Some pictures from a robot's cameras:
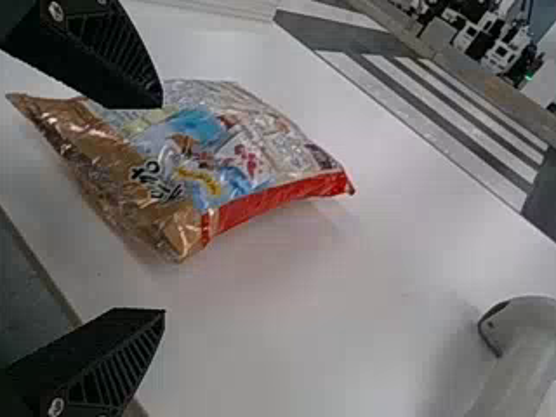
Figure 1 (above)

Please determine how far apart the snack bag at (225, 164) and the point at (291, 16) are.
13.9 ft.
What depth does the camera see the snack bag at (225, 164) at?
0.9 ft.
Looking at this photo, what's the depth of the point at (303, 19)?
13.7 ft.
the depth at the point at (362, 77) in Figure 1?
11.5 ft.
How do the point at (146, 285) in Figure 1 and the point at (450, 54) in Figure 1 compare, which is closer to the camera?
The point at (146, 285) in Figure 1.
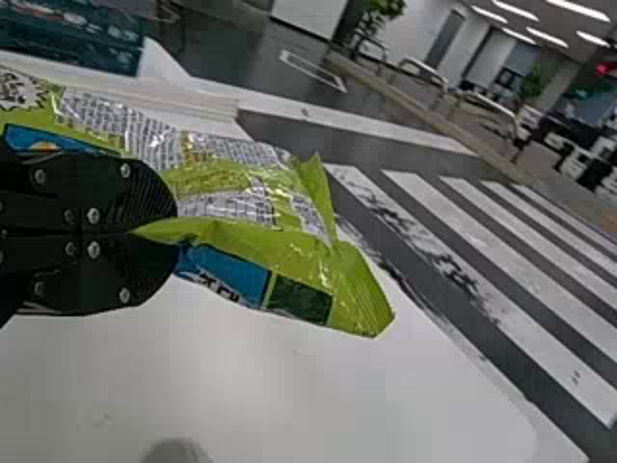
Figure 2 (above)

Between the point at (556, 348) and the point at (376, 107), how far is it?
15.6 ft.
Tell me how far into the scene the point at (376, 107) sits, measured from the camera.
20.6 ft.
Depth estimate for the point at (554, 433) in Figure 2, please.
5.5 ft.
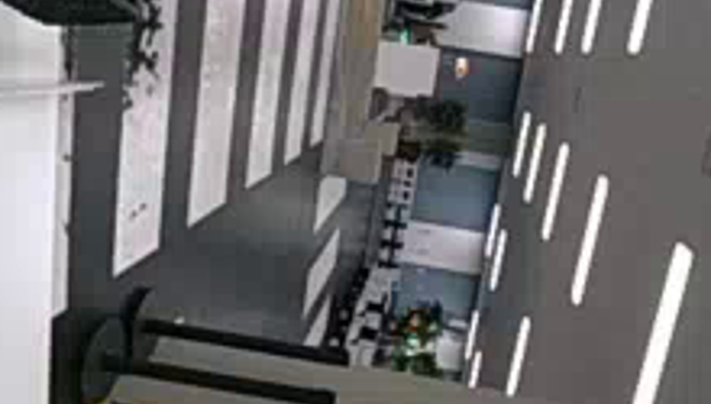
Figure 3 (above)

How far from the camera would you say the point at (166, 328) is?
9.7 ft.
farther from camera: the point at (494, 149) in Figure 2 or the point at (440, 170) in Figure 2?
The point at (494, 149) in Figure 2.
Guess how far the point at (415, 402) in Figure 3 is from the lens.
9.9 ft.
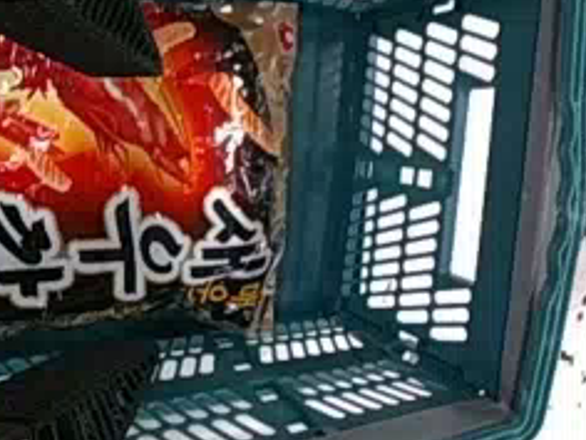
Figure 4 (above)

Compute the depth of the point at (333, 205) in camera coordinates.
1.1 ft.
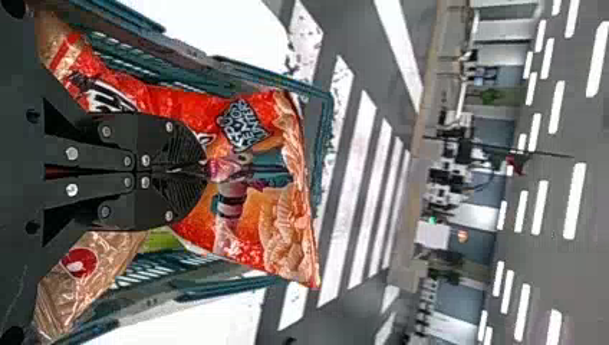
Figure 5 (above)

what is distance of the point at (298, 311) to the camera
8.7 ft.
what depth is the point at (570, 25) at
23.4 ft.
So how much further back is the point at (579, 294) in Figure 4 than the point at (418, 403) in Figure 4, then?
4.6 ft.
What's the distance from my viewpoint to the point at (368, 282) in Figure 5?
15.7 ft.
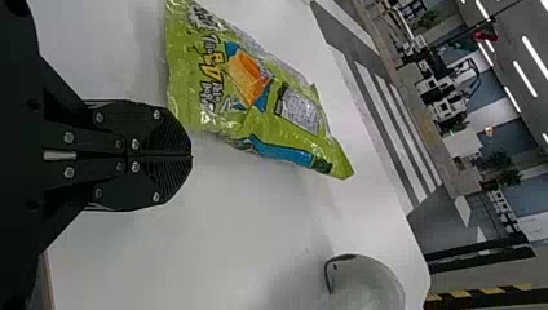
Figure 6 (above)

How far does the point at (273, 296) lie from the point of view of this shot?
0.8 ft.
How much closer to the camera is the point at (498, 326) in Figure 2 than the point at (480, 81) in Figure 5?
36.2 ft.
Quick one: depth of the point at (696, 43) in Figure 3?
15.1 ft.
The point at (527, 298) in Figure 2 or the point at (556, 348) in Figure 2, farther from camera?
The point at (527, 298) in Figure 2.
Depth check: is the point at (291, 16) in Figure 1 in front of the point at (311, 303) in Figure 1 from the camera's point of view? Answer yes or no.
No.
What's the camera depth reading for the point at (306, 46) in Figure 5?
6.8 ft.
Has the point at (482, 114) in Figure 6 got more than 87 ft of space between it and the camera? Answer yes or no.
No.
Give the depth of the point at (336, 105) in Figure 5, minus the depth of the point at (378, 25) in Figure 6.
-14.4 ft.
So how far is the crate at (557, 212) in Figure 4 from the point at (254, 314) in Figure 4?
0.5 ft.
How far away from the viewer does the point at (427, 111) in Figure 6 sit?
23.9 ft.
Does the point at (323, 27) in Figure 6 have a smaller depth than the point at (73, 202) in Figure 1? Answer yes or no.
No.
